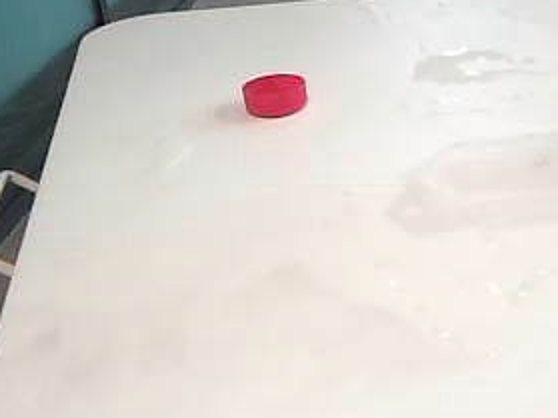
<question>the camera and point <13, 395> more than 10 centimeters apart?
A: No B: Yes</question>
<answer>B</answer>
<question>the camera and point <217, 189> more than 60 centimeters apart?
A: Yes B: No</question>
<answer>B</answer>
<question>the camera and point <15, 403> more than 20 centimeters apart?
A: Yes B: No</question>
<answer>A</answer>
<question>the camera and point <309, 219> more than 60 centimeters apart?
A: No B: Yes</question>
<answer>A</answer>
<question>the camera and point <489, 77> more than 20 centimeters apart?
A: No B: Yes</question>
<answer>B</answer>
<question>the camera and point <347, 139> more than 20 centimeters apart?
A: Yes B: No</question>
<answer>A</answer>
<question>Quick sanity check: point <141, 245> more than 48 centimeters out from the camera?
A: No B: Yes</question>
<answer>A</answer>
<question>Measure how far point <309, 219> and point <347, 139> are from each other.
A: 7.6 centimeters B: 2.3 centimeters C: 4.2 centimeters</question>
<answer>A</answer>
